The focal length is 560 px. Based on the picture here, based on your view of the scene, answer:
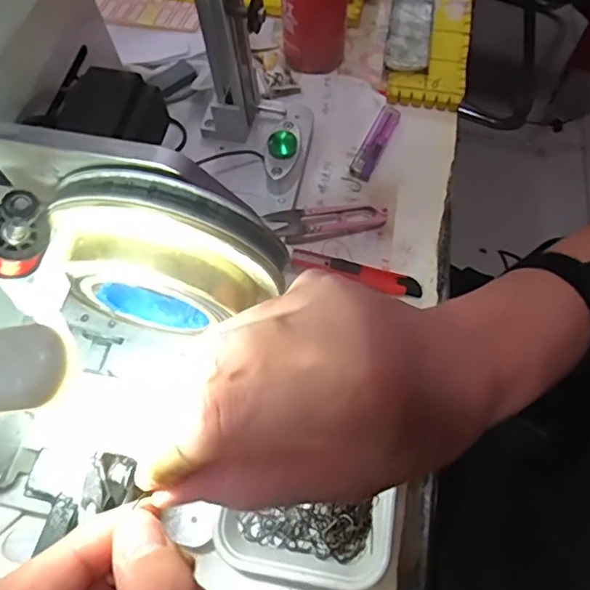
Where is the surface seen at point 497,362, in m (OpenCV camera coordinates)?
(0.094, 0.030, 0.265)

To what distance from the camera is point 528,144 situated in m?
1.308

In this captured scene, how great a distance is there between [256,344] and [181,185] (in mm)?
82

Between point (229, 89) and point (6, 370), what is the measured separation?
1.042ft

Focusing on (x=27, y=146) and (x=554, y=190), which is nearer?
(x=27, y=146)

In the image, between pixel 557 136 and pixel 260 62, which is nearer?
pixel 260 62

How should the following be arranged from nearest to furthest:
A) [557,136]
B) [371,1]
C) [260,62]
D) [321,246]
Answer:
[321,246] → [260,62] → [371,1] → [557,136]

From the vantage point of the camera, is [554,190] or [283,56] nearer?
[283,56]

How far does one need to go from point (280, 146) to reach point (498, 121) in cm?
103.6

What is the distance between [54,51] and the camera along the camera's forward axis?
387 mm

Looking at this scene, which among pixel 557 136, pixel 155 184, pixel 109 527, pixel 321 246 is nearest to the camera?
pixel 109 527

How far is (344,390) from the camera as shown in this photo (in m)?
0.193

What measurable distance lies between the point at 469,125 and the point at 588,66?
0.290m

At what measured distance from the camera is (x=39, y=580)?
0.195 meters

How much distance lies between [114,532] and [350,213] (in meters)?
0.308

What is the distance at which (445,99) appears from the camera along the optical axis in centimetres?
49.3

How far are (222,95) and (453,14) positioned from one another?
0.268 meters

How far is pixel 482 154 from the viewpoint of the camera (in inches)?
51.96

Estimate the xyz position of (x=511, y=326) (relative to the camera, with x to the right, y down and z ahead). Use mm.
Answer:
(108, 15, 282)

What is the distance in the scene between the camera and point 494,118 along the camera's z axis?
129.2 cm

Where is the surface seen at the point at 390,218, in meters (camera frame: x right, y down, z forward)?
(0.079, -0.064, 0.456)

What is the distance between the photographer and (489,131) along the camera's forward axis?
1.313 metres

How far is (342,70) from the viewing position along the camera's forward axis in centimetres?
51.7
